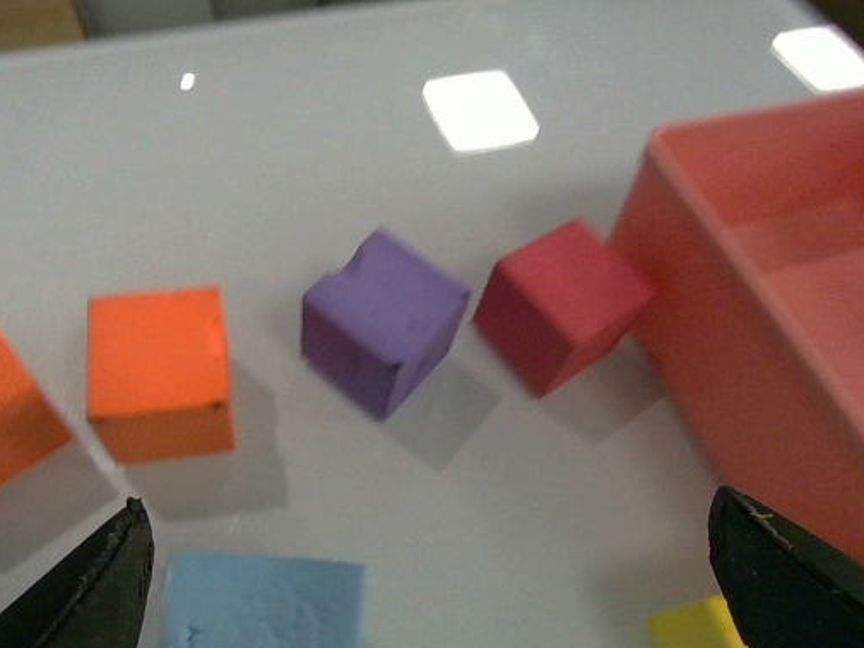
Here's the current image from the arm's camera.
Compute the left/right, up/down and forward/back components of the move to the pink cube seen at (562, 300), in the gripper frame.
right: 95 mm / down: 75 mm / forward: 224 mm
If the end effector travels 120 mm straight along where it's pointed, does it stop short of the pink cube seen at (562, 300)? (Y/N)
Y
